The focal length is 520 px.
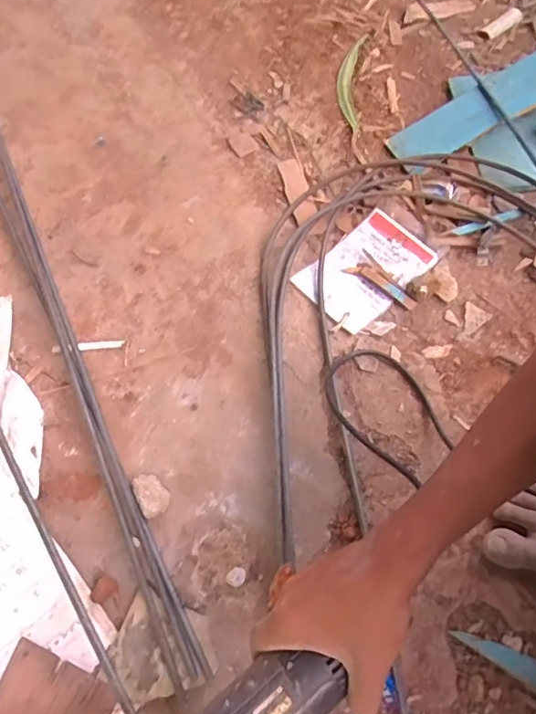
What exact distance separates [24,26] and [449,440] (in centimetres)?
94.0

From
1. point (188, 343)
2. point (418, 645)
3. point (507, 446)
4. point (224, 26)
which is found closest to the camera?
point (507, 446)

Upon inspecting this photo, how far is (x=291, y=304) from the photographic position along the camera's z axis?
0.641m

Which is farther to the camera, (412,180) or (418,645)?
(412,180)

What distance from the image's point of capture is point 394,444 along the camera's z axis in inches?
22.45

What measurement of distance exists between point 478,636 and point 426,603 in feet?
0.188

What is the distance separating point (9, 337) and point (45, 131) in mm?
335

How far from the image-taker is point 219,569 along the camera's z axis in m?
0.536

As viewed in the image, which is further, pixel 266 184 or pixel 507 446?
pixel 266 184

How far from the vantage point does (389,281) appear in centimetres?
65.3

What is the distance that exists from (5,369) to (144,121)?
0.416 m

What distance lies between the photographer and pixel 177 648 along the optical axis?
497 millimetres

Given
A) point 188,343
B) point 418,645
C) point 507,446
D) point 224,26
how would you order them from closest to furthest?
point 507,446 < point 418,645 < point 188,343 < point 224,26

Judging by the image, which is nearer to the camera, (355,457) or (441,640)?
(441,640)

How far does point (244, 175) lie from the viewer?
2.465ft

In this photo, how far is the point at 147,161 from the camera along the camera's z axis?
74.4 cm

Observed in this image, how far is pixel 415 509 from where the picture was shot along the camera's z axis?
0.347 m

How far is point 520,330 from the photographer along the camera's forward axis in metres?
0.629

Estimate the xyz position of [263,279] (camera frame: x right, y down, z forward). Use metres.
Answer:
(-0.005, -0.096, 0.651)

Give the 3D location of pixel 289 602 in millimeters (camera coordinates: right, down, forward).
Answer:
(16, 170, 367)

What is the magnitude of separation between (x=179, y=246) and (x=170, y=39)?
43.5 cm

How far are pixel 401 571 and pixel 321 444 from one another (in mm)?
238

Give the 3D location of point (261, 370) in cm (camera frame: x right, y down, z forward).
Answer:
(-0.7, 1.5, 61.6)
